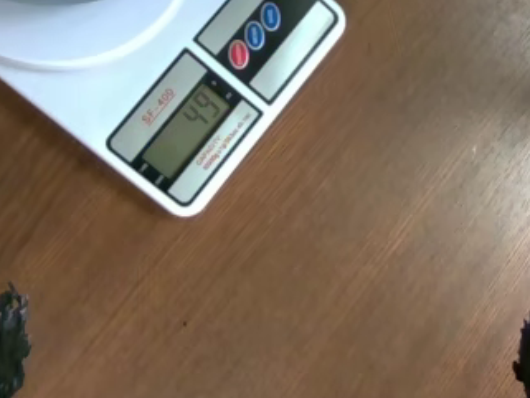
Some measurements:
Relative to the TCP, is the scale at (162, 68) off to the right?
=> no
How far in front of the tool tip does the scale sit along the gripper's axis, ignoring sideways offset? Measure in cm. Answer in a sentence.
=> The forward offset of the scale from the gripper's fingertips along the tool axis is 20.6 centimetres.
